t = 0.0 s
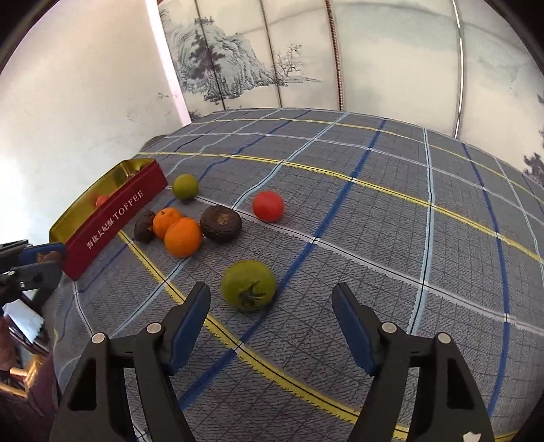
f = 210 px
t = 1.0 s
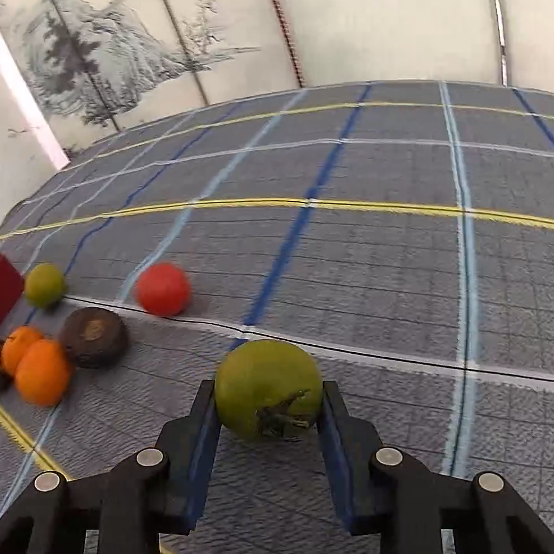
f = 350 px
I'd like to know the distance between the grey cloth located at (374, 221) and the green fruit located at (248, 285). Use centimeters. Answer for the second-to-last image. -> 13.4 centimeters
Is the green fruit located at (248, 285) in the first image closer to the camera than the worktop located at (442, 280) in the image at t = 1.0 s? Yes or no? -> Yes
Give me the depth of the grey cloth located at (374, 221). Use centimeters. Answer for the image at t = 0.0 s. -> 18.4 centimeters
